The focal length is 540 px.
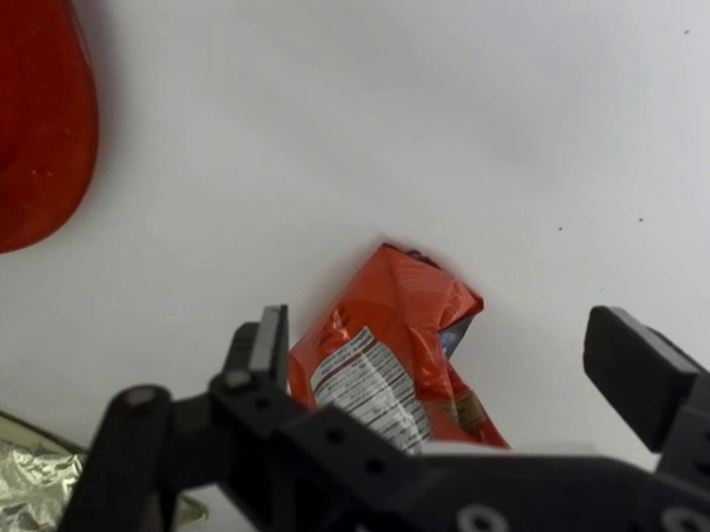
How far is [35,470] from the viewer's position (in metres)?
0.459

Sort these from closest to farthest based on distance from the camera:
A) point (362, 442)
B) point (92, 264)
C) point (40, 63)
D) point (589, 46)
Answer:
1. point (362, 442)
2. point (589, 46)
3. point (40, 63)
4. point (92, 264)

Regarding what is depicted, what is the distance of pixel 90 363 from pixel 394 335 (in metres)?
0.257

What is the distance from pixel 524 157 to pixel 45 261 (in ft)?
0.910

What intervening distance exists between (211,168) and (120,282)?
0.114m

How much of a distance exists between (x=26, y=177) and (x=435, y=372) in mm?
225

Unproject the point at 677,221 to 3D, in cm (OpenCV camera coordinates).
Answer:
(14.2, -2.0, 24.6)

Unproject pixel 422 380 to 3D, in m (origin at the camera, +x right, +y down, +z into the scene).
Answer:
(0.029, 0.049, 0.234)

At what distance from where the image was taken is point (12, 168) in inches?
10.73

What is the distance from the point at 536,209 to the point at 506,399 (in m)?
0.147

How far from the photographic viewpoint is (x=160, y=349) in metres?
0.365

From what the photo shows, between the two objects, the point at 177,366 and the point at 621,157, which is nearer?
the point at 621,157

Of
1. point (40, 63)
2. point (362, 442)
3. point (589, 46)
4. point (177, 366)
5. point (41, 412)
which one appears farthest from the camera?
point (41, 412)

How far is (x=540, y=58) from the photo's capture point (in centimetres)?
20.6

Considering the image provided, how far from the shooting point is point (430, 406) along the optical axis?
23.2cm

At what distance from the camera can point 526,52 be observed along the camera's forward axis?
0.206m

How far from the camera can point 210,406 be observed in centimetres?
11.2

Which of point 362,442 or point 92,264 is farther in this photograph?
point 92,264

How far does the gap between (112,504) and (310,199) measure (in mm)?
196

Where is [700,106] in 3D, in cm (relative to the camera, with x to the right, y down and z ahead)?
(13.0, -6.0, 21.1)

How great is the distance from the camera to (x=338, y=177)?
254mm

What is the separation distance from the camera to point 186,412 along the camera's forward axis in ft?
0.363
